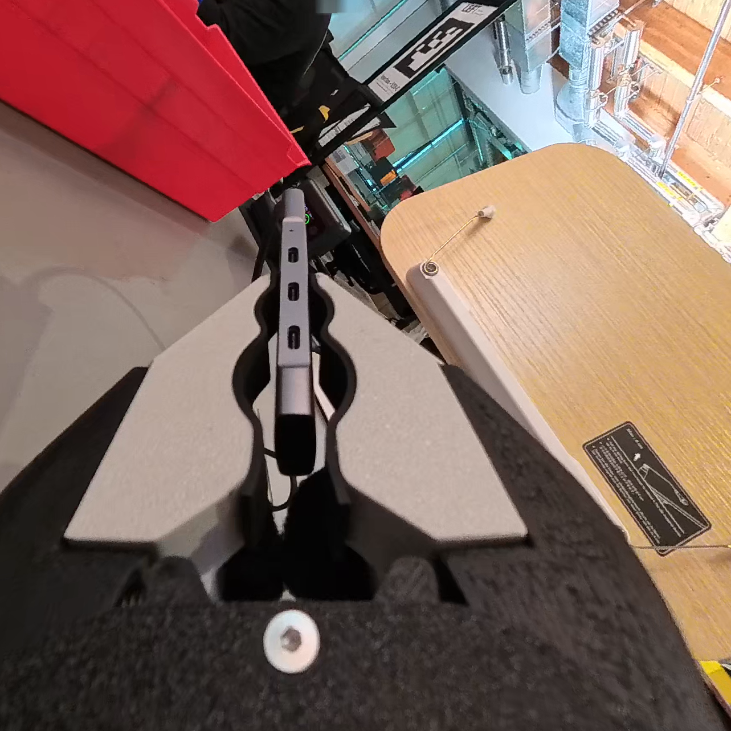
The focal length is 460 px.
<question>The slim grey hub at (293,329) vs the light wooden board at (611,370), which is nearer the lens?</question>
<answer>The slim grey hub.</answer>
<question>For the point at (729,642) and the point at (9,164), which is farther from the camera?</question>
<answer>The point at (729,642).</answer>
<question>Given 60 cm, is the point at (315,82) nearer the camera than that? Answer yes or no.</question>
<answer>No.</answer>
